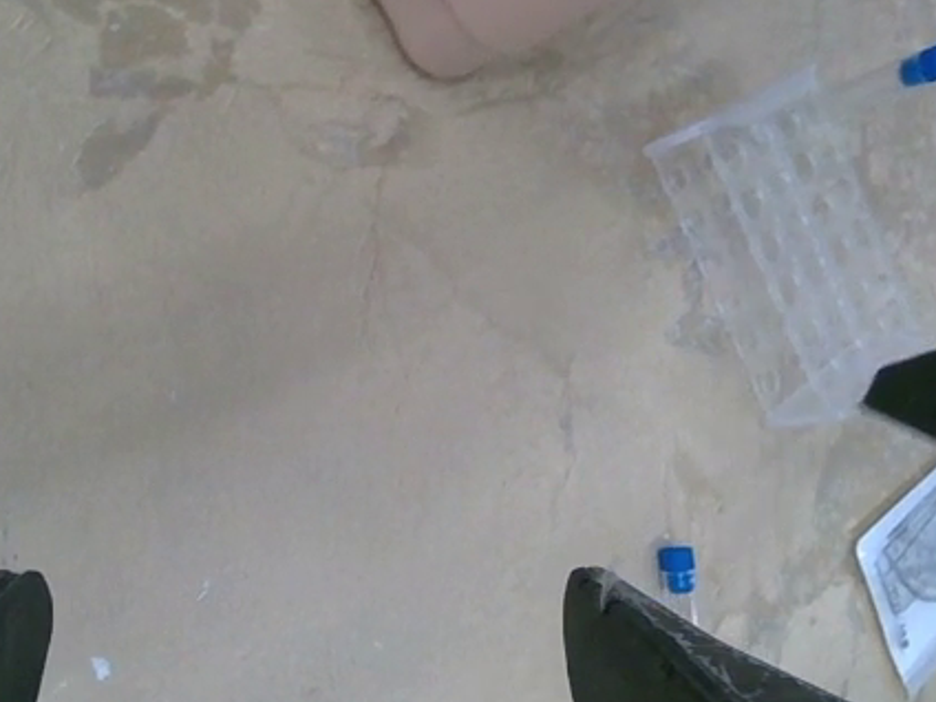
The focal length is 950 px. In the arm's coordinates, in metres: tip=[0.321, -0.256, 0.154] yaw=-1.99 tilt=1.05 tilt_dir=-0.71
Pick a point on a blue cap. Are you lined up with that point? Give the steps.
Blue cap: pixel (678, 555)
Going straight down, the gripper lands at: (101, 581)
Gap right in the picture: about 0.220 m
Gap up in the picture: about 0.010 m
Picture right, in the arm's axes = (cos(yaw), sin(yaw)) = (cos(-1.99), sin(-1.99)) = (-0.407, -0.913)
Picture up, in the arm's axes = (-sin(yaw), cos(yaw)) = (0.913, -0.407)
Move = gap right * picture right + gap up * picture up = 0.220 * (-0.407, -0.913) + 0.010 * (0.913, -0.407) = (-0.080, -0.205) m
Target = tip + move = (0.321, -0.256) + (-0.080, -0.205) = (0.241, -0.461) m
Length of the move = sqrt((-0.080)^2 + (-0.205)^2) = 0.220 m
Lined up (within 0.02 m)? 0.220 >= 0.02, so no
